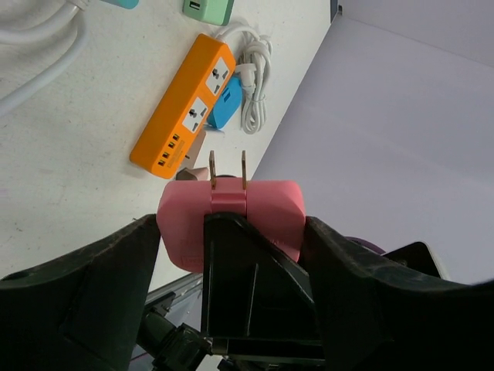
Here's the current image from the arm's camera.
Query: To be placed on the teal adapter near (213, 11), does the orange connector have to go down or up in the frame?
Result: Up
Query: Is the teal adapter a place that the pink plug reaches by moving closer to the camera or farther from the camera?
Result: Farther
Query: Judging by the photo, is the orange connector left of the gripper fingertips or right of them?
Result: Left
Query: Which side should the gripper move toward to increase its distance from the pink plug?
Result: Left
